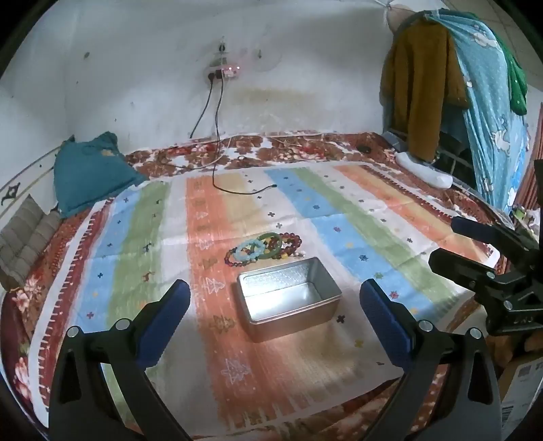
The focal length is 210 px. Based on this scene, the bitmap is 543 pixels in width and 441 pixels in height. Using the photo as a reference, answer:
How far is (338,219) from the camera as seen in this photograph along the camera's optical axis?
0.57 m

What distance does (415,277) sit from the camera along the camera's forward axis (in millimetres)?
380

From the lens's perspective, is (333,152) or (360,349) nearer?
(360,349)

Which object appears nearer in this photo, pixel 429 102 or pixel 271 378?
pixel 271 378

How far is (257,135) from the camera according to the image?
3.556 ft

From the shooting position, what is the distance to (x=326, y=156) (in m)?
1.04

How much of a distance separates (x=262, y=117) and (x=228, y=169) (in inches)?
17.51

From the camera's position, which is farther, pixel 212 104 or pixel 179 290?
pixel 212 104

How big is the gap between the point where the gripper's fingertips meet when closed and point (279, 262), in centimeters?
30.6

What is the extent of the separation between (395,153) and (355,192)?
698 millimetres

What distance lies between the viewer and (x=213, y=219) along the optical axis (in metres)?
0.55

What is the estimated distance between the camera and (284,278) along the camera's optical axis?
351 mm

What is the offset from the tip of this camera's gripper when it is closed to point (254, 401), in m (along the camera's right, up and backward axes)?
(-0.026, -0.191, -0.063)

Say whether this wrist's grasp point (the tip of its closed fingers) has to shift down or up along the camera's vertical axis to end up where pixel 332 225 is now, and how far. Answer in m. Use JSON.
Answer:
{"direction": "up", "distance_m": 0.031}

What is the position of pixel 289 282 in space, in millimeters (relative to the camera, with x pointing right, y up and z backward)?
(26, -104, -361)

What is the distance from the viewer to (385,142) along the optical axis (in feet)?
3.88

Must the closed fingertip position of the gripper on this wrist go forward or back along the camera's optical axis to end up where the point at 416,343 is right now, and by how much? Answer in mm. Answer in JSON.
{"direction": "back", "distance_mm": 75}

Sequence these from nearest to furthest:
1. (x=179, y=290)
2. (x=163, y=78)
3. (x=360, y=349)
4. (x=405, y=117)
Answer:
1. (x=179, y=290)
2. (x=360, y=349)
3. (x=163, y=78)
4. (x=405, y=117)

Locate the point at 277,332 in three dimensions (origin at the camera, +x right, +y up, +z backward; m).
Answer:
(0.003, -0.158, -0.275)

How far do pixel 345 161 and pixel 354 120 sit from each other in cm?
45.6

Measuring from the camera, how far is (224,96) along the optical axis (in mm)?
937

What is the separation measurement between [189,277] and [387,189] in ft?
2.64

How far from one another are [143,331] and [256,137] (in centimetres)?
113.4

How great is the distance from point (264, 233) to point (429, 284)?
41.3cm

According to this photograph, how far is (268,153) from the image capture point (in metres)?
0.99

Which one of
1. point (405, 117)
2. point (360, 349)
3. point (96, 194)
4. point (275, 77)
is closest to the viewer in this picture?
point (360, 349)

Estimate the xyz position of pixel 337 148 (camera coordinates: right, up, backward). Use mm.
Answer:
(363, 438, -1112)
